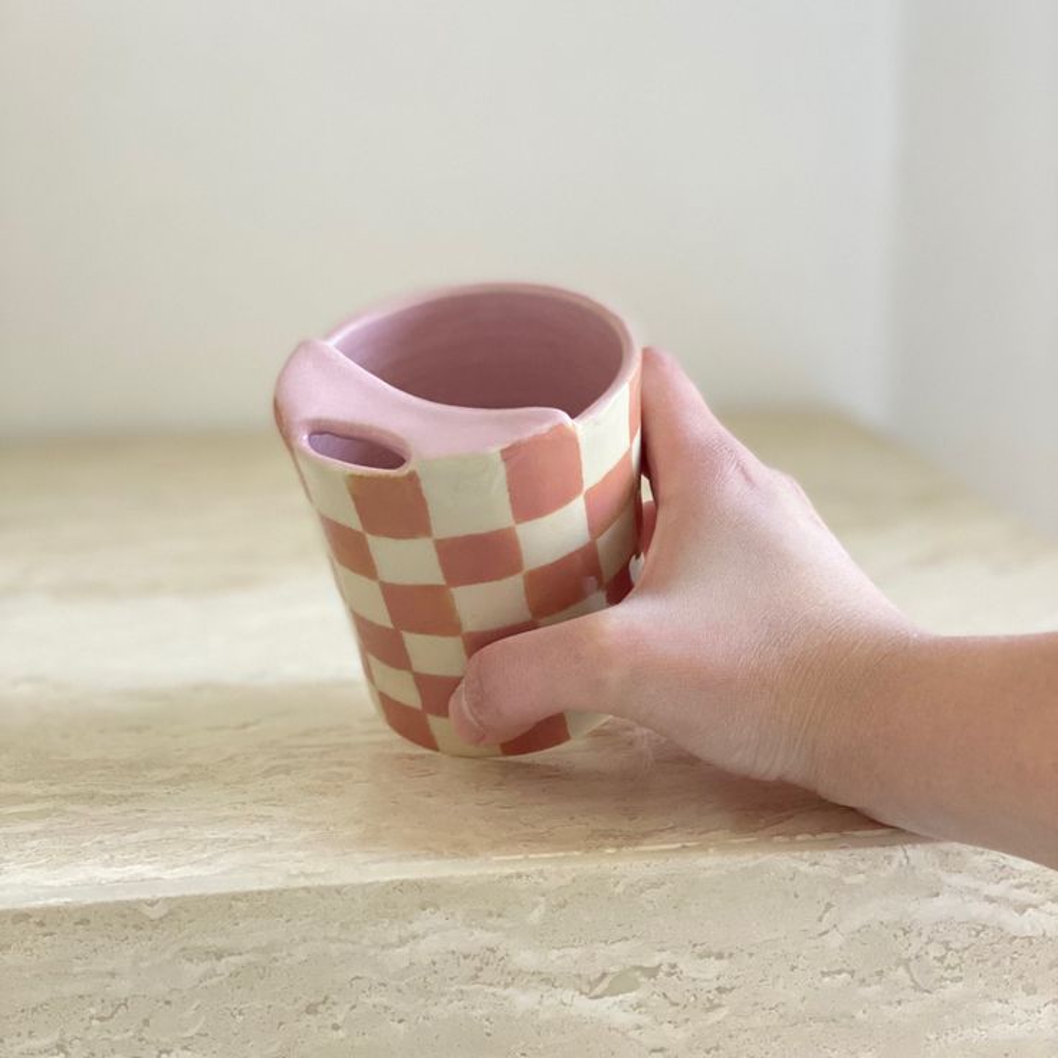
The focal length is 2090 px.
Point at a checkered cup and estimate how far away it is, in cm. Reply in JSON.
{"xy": [469, 482], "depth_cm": 47.1}
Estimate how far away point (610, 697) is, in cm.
48.1
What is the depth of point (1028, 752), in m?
0.445
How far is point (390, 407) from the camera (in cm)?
48.6
